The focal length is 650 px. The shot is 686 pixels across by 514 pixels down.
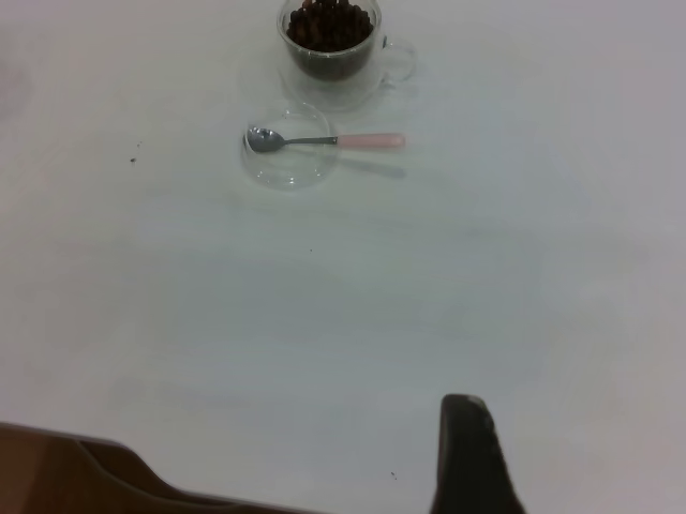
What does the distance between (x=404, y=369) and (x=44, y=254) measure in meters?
0.302

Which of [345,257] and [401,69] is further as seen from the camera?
[401,69]

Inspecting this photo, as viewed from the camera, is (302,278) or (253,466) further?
(302,278)

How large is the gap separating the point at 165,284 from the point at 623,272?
357 millimetres

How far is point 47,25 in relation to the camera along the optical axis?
2.131 feet

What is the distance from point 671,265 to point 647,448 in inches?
5.86

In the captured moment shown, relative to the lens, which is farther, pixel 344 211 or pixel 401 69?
pixel 401 69

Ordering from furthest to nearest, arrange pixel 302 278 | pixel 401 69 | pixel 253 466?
pixel 401 69 → pixel 302 278 → pixel 253 466

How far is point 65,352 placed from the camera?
490 mm

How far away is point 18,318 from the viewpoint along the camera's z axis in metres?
0.504

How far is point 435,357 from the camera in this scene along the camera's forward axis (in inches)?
18.98

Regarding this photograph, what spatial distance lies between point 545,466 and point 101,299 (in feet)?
1.142

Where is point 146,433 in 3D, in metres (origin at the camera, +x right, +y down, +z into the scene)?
(-0.134, 0.119, 0.461)

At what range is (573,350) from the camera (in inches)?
18.99

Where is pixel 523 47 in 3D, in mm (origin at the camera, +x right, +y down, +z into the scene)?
(176, -205, 623)

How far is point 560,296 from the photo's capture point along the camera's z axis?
503 millimetres

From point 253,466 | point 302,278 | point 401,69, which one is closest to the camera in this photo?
point 253,466

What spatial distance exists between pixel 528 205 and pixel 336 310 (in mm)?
185

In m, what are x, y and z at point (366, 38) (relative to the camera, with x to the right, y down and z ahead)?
(0.025, -0.194, 0.563)

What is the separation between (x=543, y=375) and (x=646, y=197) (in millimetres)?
185

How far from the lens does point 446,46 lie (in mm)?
626

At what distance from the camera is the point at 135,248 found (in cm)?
53.0

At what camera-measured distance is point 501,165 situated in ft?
1.839
